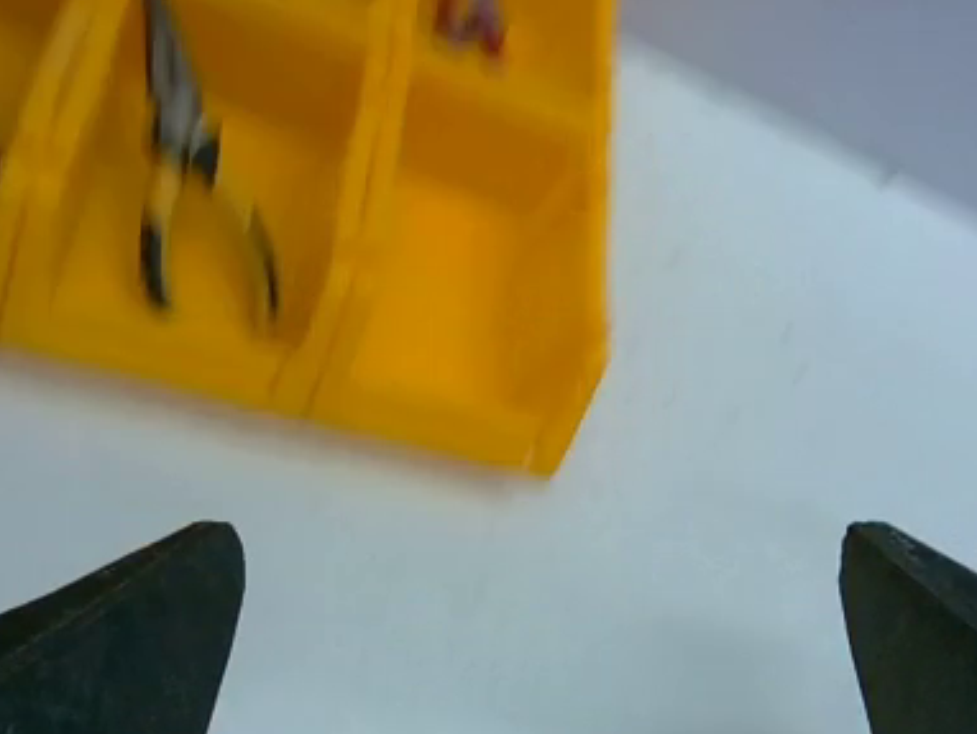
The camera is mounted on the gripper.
- If you had to nudge the pliers @ [187, 144] out of the gripper's reach, which direction, right or left, in the camera frame would you nudge it?
- left
- Starting from the middle of the photo, should the arm slide left or right to avoid the pliers @ [187, 144]?
- right
